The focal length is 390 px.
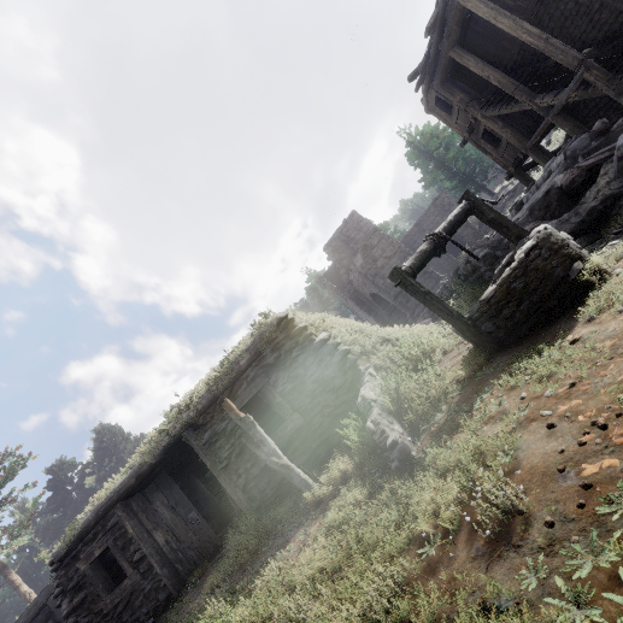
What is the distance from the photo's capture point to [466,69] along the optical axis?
20.6 m

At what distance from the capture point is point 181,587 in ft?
26.9

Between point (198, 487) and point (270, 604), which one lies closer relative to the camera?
point (270, 604)

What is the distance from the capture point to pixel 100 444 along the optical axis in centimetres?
4330

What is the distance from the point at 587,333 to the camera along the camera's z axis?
3.85 m

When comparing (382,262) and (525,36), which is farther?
(382,262)

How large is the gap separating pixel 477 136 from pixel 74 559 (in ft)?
74.3

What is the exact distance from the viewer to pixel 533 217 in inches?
351

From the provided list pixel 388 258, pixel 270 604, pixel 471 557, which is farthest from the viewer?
pixel 388 258

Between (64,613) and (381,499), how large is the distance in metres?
9.46

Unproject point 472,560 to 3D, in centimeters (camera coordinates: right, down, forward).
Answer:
(114, 177, 261)

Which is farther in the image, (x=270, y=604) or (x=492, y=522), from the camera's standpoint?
(x=270, y=604)

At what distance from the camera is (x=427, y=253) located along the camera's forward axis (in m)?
5.97

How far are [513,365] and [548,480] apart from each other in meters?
2.17

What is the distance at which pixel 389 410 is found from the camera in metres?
5.59

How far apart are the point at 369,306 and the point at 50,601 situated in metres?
25.3

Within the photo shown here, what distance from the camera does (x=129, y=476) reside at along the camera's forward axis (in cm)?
876

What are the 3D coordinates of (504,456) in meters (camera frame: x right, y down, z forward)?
(1.65, 1.25, 3.23)

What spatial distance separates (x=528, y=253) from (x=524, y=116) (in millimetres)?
16070

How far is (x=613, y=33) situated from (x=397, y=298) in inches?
556

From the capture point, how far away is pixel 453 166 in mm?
35872

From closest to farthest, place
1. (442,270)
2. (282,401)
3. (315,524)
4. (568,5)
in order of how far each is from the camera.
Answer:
1. (315,524)
2. (282,401)
3. (568,5)
4. (442,270)

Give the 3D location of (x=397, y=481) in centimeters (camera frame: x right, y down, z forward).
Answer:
(94, 189, 412)
